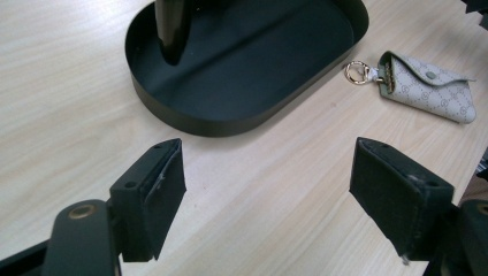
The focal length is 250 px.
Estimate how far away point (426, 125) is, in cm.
27.7
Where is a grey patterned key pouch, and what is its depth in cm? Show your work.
Pixel: (419, 84)
Edge pixels: (352, 62), (472, 102)
Size in the image = sqrt((472 - 352)^2 + (102 - 62)^2) = 126 px
True size ≈ 14.0 cm
Distance from the camera = focal length * true size / size in the image = 250 * 14.0 / 126 = 27.8 cm
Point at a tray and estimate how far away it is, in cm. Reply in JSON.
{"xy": [265, 45], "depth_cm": 28.0}
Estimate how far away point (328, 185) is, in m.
0.219
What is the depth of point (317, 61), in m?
0.285
